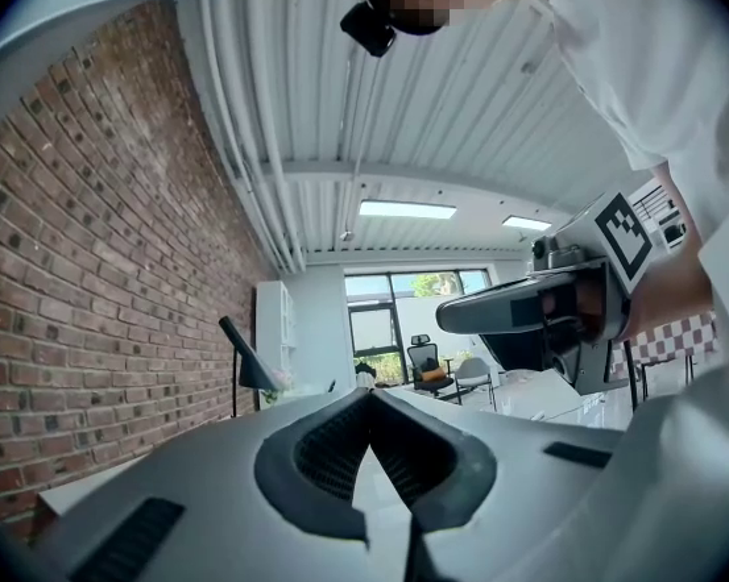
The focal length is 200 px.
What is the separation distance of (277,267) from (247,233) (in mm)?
1351

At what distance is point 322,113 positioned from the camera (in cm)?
133.6

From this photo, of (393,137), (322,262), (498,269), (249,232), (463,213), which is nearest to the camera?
(393,137)

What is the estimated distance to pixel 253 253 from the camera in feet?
6.818

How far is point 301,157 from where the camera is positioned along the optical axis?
1.714 metres

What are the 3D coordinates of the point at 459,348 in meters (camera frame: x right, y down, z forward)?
(1.987, 1.206, 3.835)

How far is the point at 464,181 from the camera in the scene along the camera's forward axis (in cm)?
210.0

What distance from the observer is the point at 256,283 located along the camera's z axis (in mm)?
2119

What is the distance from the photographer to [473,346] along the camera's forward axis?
11.643ft

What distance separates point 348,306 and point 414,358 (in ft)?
4.982

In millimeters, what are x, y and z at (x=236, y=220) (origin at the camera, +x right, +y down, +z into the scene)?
(-1183, -653, 1597)

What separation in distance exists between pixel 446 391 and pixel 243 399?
2916 millimetres

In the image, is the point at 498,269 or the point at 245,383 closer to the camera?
the point at 245,383

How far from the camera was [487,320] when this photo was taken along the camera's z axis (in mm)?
137

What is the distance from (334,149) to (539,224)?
132.97 inches

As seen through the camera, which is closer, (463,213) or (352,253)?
(463,213)

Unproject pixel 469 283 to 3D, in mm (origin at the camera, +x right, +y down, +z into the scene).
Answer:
(2540, -176, 4445)

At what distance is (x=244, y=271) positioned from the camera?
5.862 feet

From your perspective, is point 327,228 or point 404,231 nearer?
point 327,228

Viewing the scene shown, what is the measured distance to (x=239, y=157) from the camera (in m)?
1.177

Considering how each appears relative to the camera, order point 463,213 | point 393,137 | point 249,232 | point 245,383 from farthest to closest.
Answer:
point 463,213, point 249,232, point 393,137, point 245,383

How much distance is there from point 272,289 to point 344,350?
1672 mm

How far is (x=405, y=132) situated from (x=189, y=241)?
1998mm
